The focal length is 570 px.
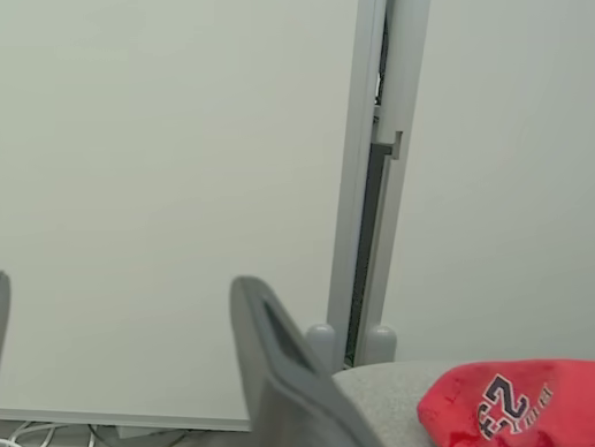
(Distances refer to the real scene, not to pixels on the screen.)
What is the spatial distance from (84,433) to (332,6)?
28.36 inches

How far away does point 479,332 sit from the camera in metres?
0.843

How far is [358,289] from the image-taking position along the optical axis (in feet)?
2.692

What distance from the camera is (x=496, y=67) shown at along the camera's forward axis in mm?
736

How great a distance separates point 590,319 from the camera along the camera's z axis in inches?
33.80

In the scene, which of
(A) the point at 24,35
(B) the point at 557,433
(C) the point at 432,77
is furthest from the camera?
(C) the point at 432,77

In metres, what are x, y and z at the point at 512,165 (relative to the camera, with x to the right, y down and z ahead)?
(0.245, -0.067, 0.776)

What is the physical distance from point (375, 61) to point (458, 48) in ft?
0.294

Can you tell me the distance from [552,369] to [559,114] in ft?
1.581

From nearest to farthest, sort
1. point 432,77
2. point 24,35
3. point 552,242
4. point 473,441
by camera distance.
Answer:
point 473,441 → point 24,35 → point 432,77 → point 552,242

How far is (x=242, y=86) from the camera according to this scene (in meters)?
0.695

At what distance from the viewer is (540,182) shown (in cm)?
78.7

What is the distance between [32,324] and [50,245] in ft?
0.414

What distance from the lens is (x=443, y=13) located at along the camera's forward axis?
708mm

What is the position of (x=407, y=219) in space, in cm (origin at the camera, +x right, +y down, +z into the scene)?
(13.0, -0.4, 77.8)

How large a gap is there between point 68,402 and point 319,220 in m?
0.453

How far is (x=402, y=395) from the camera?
46.6 centimetres

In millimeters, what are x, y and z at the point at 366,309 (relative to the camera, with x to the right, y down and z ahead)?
(87, 116, 811)

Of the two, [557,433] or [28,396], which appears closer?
[557,433]

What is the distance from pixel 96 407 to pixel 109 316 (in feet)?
0.518

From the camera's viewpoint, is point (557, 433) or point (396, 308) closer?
point (557, 433)

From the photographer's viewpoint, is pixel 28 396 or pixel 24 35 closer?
pixel 24 35

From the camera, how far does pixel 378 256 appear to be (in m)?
0.790
